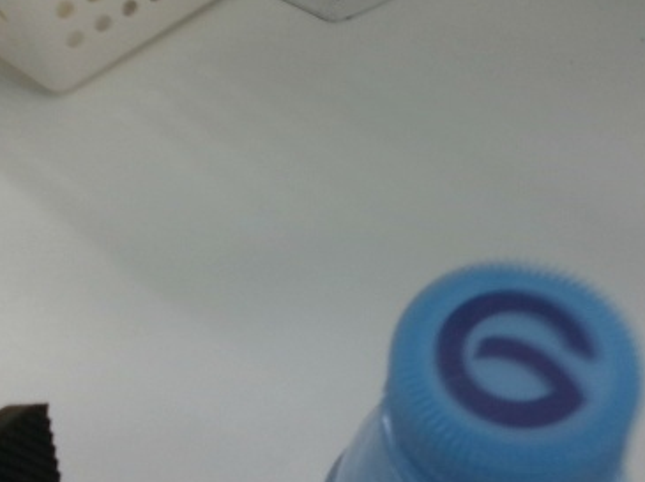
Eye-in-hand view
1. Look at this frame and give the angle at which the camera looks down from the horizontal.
49°.
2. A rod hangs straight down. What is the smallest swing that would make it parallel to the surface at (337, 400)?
90°.
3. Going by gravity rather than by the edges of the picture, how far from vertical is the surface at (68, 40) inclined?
7°.
